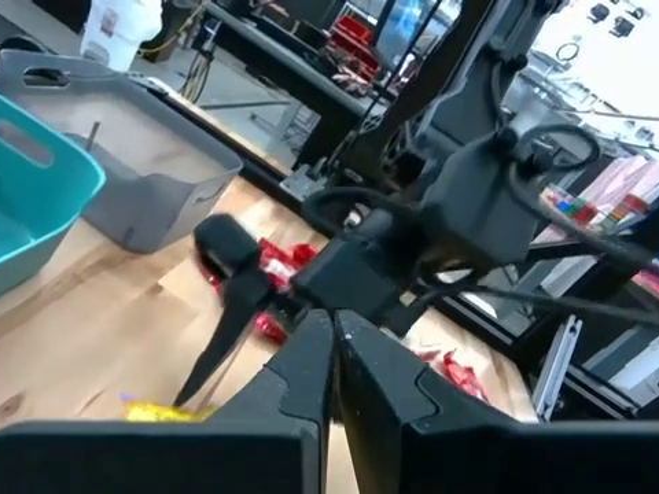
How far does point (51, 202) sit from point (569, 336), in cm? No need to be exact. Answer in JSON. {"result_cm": 64}
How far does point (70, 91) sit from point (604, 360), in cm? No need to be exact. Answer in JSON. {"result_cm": 245}
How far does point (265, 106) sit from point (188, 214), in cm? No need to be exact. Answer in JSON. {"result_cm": 384}
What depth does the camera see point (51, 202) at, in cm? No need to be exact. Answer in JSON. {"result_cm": 29}
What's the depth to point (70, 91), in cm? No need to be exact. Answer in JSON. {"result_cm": 43}
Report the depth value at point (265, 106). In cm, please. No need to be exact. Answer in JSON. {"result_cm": 400}
